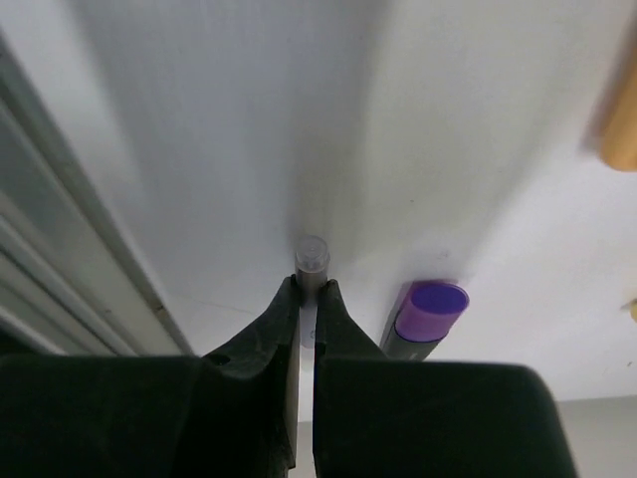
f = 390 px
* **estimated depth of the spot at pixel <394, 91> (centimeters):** 9
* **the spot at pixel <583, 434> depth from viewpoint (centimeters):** 46
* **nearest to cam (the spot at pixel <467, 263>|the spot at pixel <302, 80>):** spot at pixel <302, 80>
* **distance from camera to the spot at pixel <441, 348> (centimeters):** 25
